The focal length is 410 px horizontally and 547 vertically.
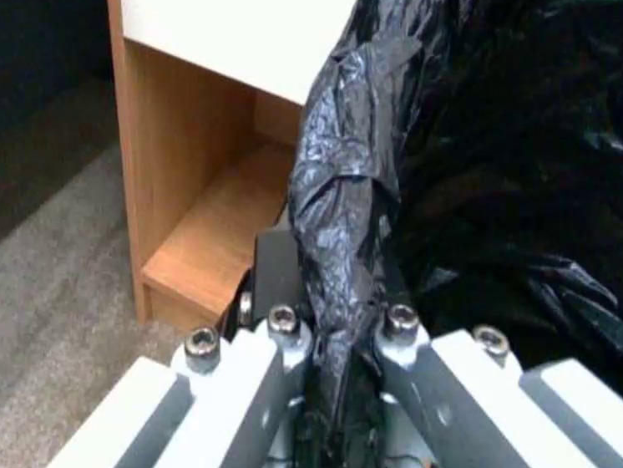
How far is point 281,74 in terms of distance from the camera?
0.263m

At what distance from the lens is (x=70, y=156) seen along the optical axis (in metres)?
0.682

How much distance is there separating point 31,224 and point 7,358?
0.611 feet

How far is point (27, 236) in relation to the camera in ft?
1.839

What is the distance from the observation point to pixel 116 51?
33.3 centimetres

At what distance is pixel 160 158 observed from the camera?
0.441m

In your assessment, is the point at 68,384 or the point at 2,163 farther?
the point at 2,163

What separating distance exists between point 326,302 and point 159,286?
1.354ft

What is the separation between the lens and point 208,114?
521 mm

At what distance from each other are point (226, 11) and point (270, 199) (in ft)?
1.128

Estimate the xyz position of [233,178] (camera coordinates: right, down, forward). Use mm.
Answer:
(-118, -63, 605)

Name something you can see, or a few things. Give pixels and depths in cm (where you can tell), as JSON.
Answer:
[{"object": "crinkly black bag", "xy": [504, 131]}, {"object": "wooden nightstand", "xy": [212, 5], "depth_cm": 25.9}]

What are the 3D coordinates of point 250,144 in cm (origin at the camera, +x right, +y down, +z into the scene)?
(-10.1, -11.0, 66.5)

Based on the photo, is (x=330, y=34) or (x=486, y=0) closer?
(x=486, y=0)

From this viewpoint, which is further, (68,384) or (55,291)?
(55,291)

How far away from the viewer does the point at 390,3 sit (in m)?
0.123

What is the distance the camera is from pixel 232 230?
536 mm

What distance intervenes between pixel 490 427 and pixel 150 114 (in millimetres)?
397
